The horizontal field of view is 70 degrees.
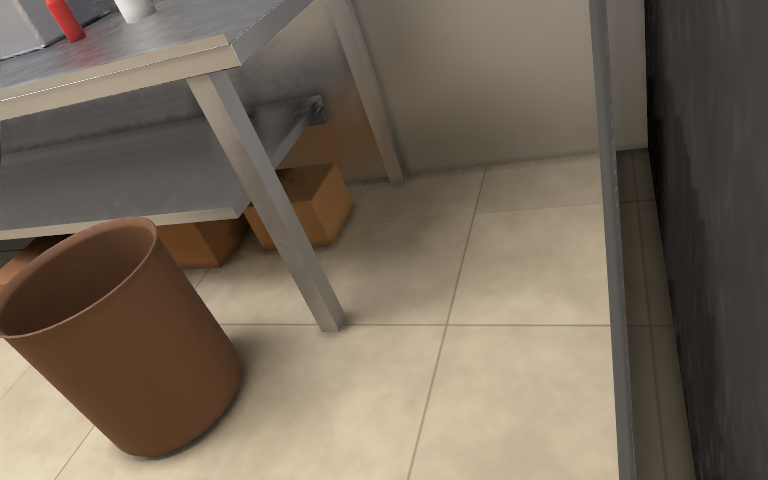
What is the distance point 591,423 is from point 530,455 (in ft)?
0.481

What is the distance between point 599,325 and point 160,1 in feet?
5.777

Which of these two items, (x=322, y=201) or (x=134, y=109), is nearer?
(x=322, y=201)

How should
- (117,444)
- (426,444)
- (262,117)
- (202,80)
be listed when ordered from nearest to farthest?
(202,80) → (426,444) → (117,444) → (262,117)

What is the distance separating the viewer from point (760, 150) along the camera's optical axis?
16.24 inches

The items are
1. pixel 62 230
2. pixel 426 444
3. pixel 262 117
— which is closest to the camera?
pixel 426 444

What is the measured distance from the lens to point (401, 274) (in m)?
1.726

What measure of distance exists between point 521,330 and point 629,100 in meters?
0.890

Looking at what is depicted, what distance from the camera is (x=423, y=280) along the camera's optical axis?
5.487 ft

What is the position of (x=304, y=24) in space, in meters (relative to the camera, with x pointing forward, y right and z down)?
(1.906, -0.276, -0.748)

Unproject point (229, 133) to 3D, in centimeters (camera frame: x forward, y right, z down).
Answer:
(123.2, -34.7, -23.9)

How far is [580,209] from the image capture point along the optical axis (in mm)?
1710

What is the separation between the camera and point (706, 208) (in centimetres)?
68.6

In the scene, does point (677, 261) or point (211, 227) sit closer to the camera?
point (677, 261)

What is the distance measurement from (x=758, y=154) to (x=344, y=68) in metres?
1.704

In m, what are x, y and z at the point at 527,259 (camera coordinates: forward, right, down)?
(1.606, 0.420, 0.057)

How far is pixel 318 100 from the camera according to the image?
80.21 inches

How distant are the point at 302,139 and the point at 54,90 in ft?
3.471

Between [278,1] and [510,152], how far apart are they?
1.064m

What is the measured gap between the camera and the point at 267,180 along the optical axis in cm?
131.8

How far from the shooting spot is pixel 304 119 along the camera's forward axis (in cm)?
193.7

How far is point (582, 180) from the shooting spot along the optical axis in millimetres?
1823
